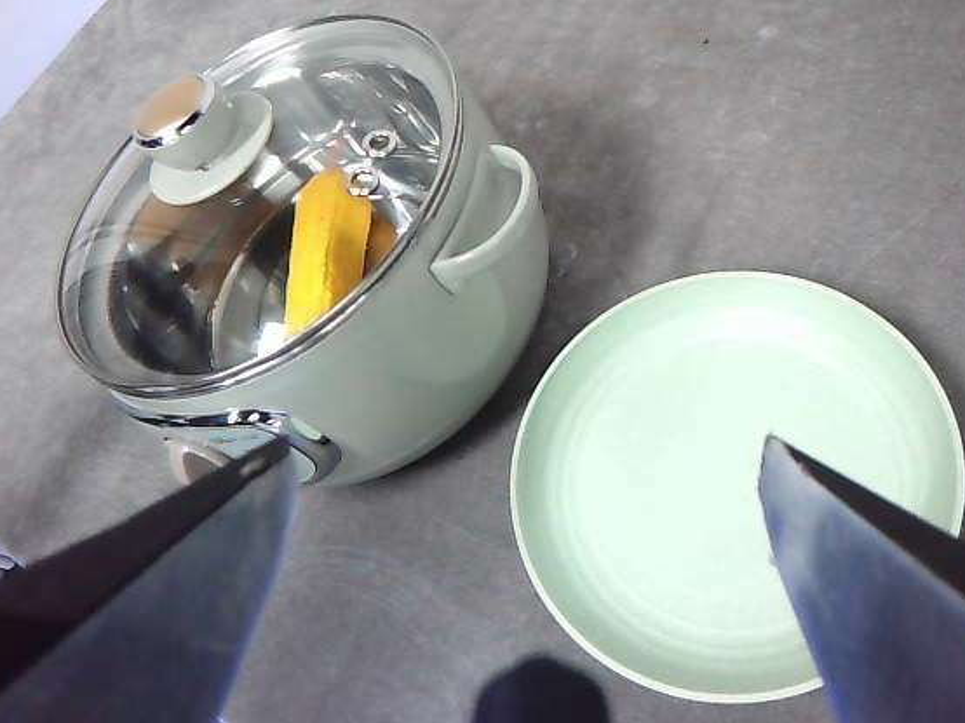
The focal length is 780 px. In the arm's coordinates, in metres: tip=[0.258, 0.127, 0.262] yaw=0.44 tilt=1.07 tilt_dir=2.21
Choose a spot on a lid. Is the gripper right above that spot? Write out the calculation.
Lid: at (274, 180)
Spot straight below the gripper: below the picture
Offset right in the picture ~ -0.214 m
Offset up in the picture ~ 0.289 m
Picture right, in the arm's axes = (cos(yaw), sin(yaw)) = (cos(0.44), sin(0.44)) = (0.905, 0.426)
Picture up, in the arm's axes = (-sin(yaw), cos(yaw)) = (-0.426, 0.905)
Move = offset right * picture right + offset up * picture up = -0.214 * (0.905, 0.426) + 0.289 * (-0.426, 0.905) = (-0.317, 0.170) m
Goal = tip + move = (0.258, 0.127) + (-0.317, 0.170) = (-0.059, 0.297) m
Length of the move = sqrt((-0.317)**2 + 0.170**2) = 0.360 m
Lined up (within 0.02 m)? 0.360 >= 0.02, so no
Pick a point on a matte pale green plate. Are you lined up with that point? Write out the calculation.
Matte pale green plate: at (734, 384)
Spot straight below the gripper: below the picture
Offset right in the picture ~ 0.029 m
Offset up in the picture ~ 0.149 m
Picture right, in the arm's axes = (cos(yaw), sin(yaw)) = (cos(0.44), sin(0.44)) = (0.905, 0.426)
Picture up, in the arm's axes = (-sin(yaw), cos(yaw)) = (-0.426, 0.905)
Move = offset right * picture right + offset up * picture up = 0.029 * (0.905, 0.426) + 0.149 * (-0.426, 0.905) = (-0.037, 0.147) m
Goal = tip + move = (0.258, 0.127) + (-0.037, 0.147) = (0.221, 0.274) m
Length of the move = sqrt((-0.037)**2 + 0.147**2) = 0.152 m
Lined up (within 0.02 m)? 0.152 >= 0.02, so no
